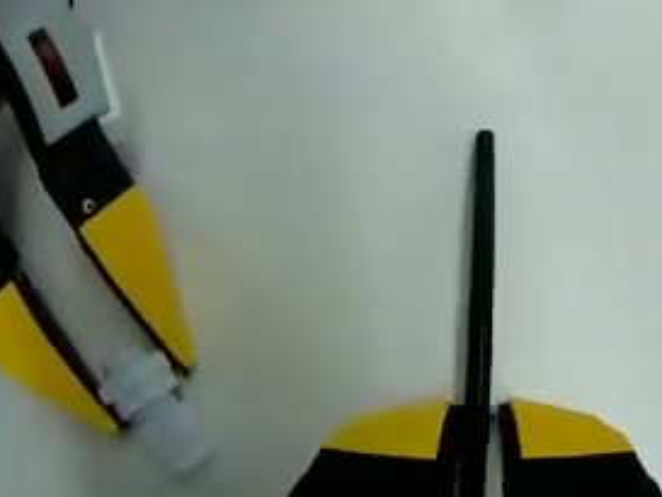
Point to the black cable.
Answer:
(483,255)

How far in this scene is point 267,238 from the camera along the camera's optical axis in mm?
156

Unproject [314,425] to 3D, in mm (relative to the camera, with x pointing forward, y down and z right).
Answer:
(132, 47, -6)

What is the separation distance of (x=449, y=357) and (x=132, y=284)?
85 mm

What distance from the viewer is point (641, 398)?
11.6 centimetres

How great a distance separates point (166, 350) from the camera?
0.446 ft

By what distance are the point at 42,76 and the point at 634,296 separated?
0.583 ft

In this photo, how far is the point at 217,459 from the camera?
0.133 m

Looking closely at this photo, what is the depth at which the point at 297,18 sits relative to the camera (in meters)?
0.193

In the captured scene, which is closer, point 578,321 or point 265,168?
point 578,321

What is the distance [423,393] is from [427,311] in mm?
23

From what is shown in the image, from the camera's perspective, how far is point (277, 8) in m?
0.198

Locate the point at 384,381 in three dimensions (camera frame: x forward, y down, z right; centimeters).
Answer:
(13.4, 3.6, 1.3)

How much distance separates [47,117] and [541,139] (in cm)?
15.0

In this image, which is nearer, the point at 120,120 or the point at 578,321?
the point at 578,321

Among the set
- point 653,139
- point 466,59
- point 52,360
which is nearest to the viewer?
point 52,360

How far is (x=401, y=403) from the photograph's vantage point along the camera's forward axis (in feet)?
0.427

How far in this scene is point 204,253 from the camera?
0.519 ft
